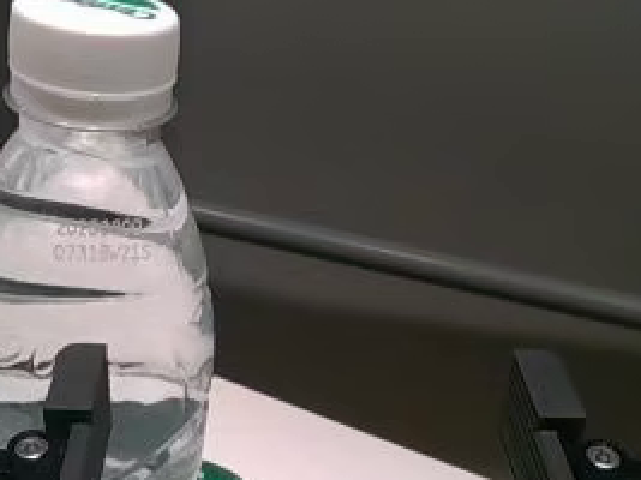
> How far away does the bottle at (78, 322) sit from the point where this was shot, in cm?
Roughly 17 cm.
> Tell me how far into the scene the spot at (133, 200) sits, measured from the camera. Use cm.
The depth is 17 cm.
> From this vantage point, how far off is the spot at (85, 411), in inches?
It's roughly 6 in from the lens.
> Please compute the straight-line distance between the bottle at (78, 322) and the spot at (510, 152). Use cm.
roughly 68 cm
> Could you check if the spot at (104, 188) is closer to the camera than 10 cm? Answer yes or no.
no
